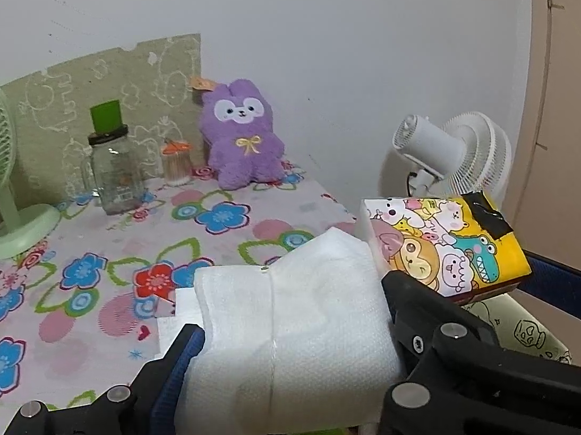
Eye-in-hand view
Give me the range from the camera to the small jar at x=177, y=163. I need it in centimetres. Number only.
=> 55.0
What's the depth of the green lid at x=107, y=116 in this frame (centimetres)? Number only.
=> 42.0
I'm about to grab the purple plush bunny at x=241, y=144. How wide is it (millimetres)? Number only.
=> 116
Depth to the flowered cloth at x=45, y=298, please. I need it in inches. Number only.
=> 12.6
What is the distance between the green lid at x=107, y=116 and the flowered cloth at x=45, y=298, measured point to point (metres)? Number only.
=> 0.288
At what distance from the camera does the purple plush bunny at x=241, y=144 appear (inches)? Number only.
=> 20.9
